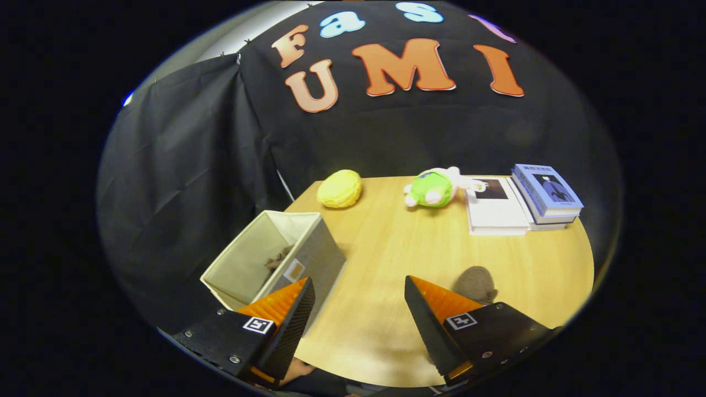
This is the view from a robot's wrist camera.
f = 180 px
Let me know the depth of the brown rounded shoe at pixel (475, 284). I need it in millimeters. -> Estimated at 232 mm.
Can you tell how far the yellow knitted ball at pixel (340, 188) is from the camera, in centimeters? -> About 58.4 cm from the camera.
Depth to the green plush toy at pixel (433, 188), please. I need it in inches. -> 16.7 in.
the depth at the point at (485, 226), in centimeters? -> It's roughly 34.3 cm from the lens.
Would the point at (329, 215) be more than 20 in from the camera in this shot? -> yes
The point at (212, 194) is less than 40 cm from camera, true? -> no
